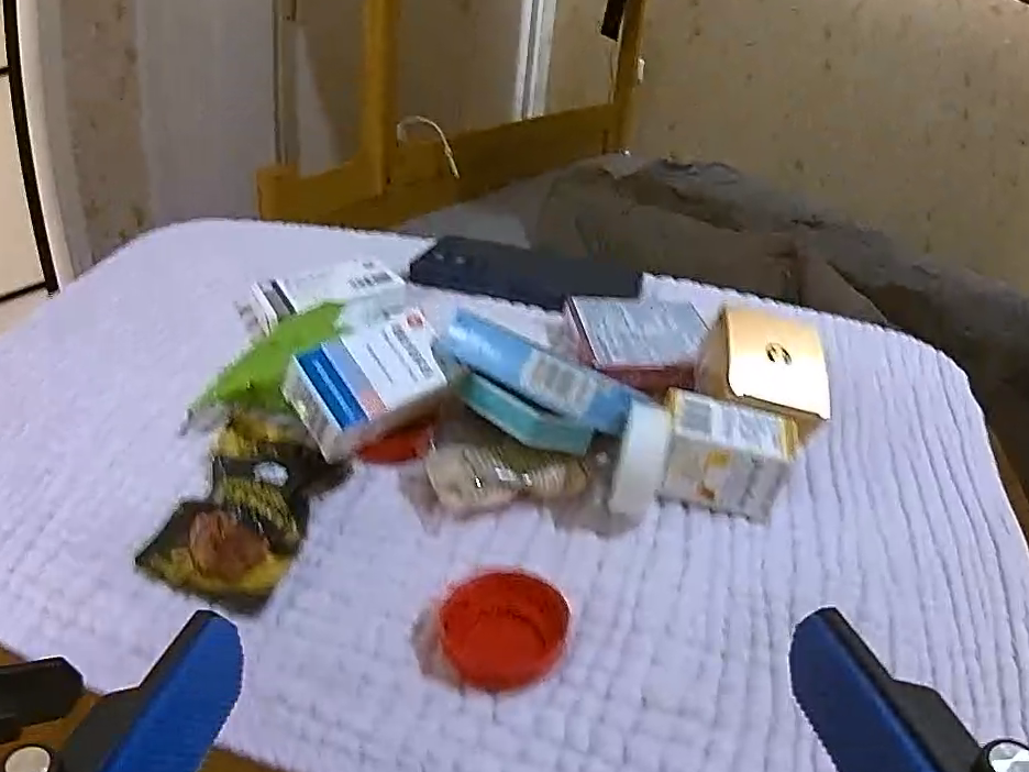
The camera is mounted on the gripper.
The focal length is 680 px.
Would `dist(the red lid) < dist(the dark phone)` evaluate to true, with dist measured from the camera?
[a] no
[b] yes
Answer: b
If you index the photo as a matrix with rows counted from the top, does the dark phone sit in an earlier row than the red lid?
[a] yes
[b] no
Answer: a
Treating the image as a 2D array with row 0 at the bottom, is the dark phone in a lower-numbered row than the red lid?
[a] no
[b] yes
Answer: a
